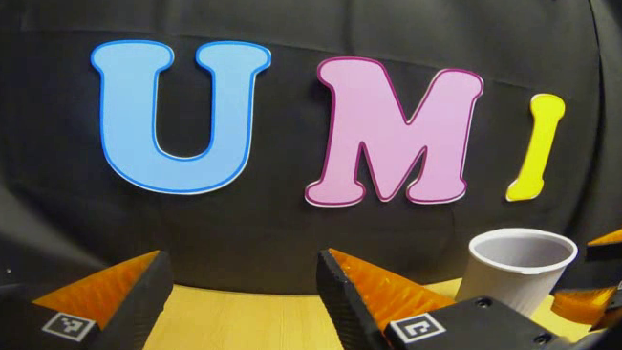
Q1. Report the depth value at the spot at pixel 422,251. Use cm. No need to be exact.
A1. 66 cm

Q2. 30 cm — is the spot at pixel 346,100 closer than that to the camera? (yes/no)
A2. no

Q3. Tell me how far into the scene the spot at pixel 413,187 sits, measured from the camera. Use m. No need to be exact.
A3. 0.60 m

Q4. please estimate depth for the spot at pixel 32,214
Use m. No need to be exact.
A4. 0.52 m

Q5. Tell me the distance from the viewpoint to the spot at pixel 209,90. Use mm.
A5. 494 mm

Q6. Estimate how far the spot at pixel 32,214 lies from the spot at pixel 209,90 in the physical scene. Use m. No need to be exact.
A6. 0.59 m

